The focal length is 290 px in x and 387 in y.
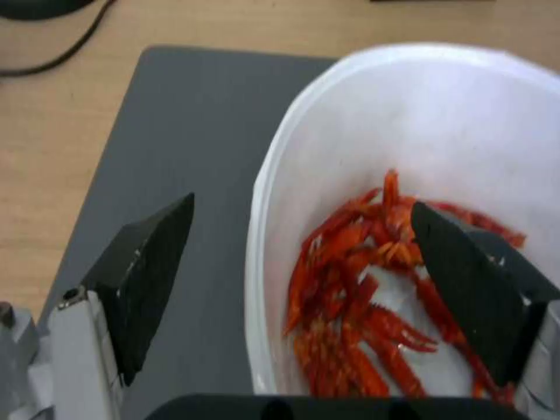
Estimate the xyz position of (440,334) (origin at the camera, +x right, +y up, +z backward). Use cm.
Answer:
(10.0, -5.9, -17.8)

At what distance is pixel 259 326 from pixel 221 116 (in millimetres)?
212

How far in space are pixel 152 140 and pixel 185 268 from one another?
0.361ft

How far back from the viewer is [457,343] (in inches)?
6.84

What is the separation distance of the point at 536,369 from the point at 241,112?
25.9 cm

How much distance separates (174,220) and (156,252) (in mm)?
16

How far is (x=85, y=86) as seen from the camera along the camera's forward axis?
0.297 m

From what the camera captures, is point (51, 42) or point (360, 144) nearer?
point (360, 144)

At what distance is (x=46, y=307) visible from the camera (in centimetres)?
19.3

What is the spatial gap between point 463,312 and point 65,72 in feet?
1.280

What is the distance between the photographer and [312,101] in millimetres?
149

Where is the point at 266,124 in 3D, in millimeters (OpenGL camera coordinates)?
(-13, 63, -277)

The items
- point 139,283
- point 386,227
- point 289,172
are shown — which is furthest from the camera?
point 386,227

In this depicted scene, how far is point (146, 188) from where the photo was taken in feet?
0.795

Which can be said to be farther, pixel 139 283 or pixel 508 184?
pixel 508 184

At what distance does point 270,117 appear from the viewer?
0.282 meters

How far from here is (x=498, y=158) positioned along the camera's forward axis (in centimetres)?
18.3

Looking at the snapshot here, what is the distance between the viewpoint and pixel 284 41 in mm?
347

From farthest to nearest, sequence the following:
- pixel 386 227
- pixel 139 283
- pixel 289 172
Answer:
pixel 386 227
pixel 289 172
pixel 139 283

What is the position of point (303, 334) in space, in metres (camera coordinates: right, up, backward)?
(0.014, -0.055, -0.168)

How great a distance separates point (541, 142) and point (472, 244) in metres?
0.131

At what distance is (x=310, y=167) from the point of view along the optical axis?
166 mm
